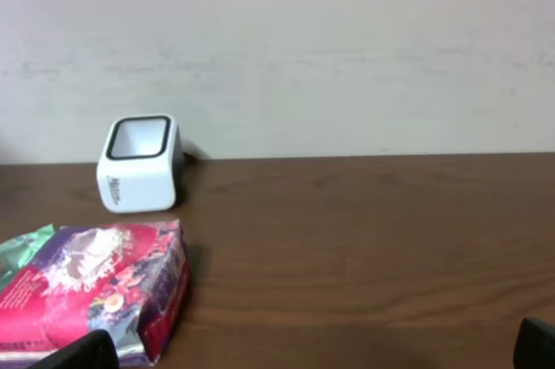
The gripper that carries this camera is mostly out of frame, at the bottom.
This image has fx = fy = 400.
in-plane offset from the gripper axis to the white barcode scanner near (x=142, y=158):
19.7 cm to the left, 5.9 cm down.
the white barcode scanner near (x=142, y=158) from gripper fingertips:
43.0 cm.
